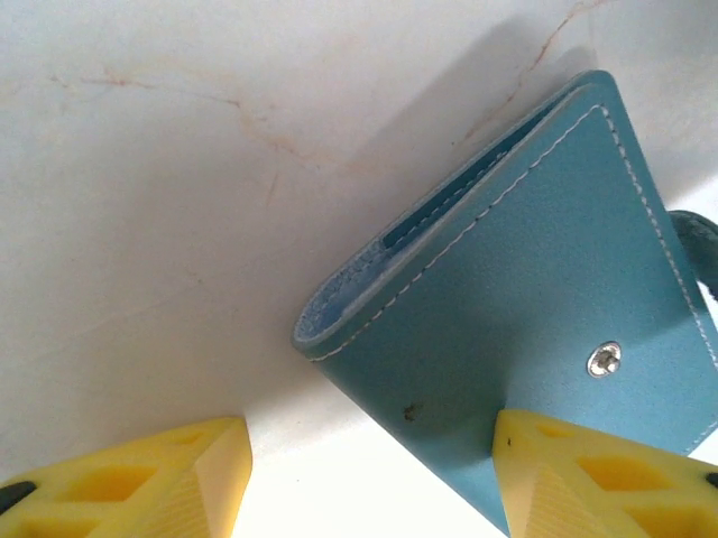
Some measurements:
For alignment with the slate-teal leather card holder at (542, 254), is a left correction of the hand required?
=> No.
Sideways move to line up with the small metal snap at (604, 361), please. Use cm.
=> Right 5.1cm.
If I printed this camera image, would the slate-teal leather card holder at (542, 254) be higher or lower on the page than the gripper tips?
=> Higher.
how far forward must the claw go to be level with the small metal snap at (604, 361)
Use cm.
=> 0.8cm.
